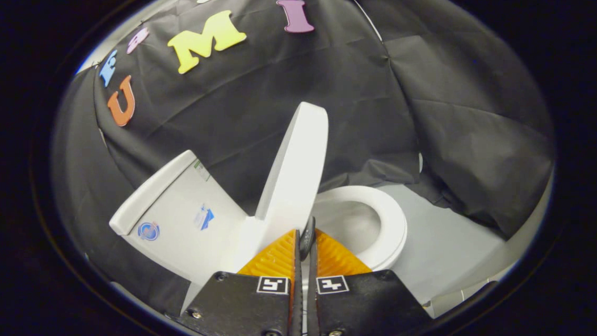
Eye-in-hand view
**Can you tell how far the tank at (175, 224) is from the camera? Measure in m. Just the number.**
0.280

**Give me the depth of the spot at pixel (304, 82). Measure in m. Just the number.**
0.765

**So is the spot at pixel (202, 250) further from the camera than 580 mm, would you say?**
No.

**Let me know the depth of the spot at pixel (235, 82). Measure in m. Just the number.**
0.699

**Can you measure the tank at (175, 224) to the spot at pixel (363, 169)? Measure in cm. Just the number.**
110.6

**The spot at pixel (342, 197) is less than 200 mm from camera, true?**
No.

